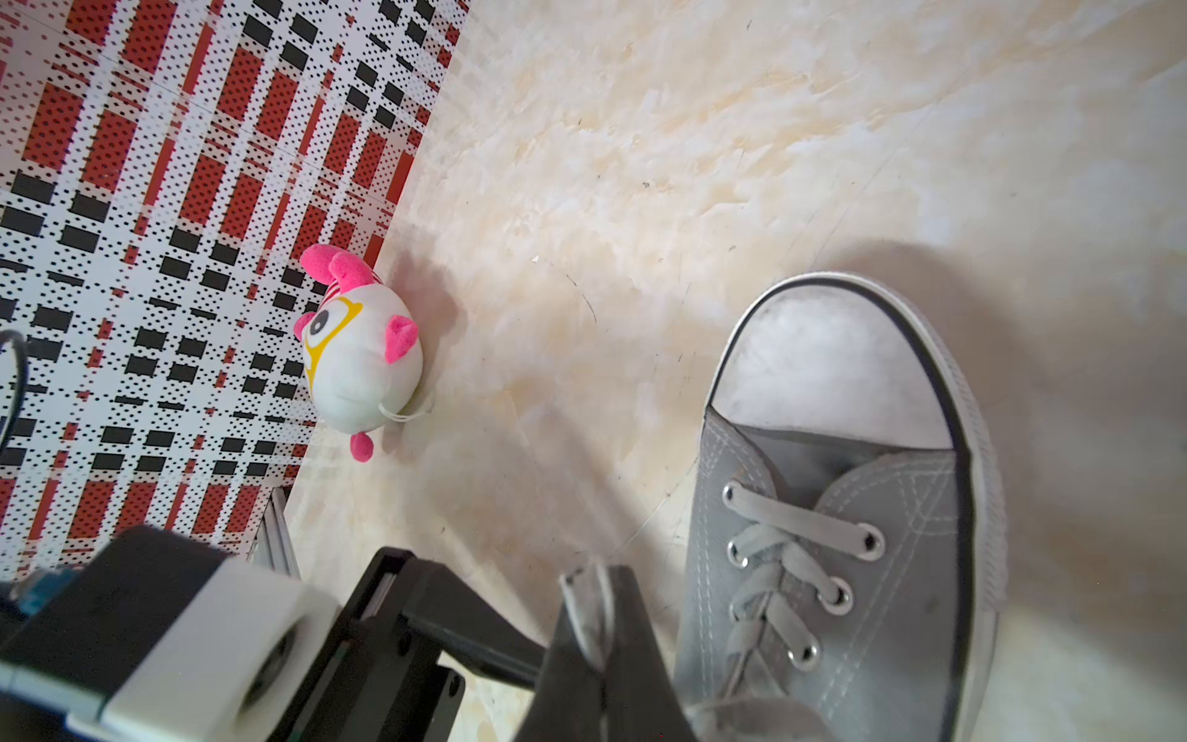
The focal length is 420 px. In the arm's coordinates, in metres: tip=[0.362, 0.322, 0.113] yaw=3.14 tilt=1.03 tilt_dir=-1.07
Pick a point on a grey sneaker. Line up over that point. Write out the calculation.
Grey sneaker: at (847, 591)
Spot straight below the gripper: (712, 585)
Gap right in the image ≈ 0.040 m
Gap up in the image ≈ 0.001 m
Image right, in the arm's axes = (cos(yaw), sin(yaw)) = (cos(3.14), sin(3.14)) = (-1.000, 0.002)
Image up, in the arm's axes = (-sin(yaw), cos(yaw)) = (-0.002, -1.000)
Move = gap right × image right + gap up × image up = 0.040 × (-1.000, 0.002) + 0.001 × (-0.002, -1.000) = (-0.040, -0.001) m
Target = tip + move = (0.362, 0.322) + (-0.040, -0.001) = (0.322, 0.321) m
Distance to move = √((-0.040)² + (-0.001)²) = 0.040 m
Lined up already (within 0.02 m)? 0.040 ≥ 0.02, so no
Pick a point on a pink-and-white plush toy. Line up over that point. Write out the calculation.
Pink-and-white plush toy: at (360, 336)
Spot straight below the gripper: (712, 585)
Gap right in the image ≈ -0.267 m
Gap up in the image ≈ 0.155 m
Image right, in the arm's axes = (cos(yaw), sin(yaw)) = (cos(3.14), sin(3.14)) = (-1.000, 0.002)
Image up, in the arm's axes = (-sin(yaw), cos(yaw)) = (-0.002, -1.000)
Move = gap right × image right + gap up × image up = -0.267 × (-1.000, 0.002) + 0.155 × (-0.002, -1.000) = (0.267, -0.156) m
Target = tip + move = (0.362, 0.322) + (0.267, -0.156) = (0.629, 0.166) m
Distance to move = √(0.267² + (-0.156)²) = 0.309 m
Lined up already (within 0.02 m)? 0.309 ≥ 0.02, so no
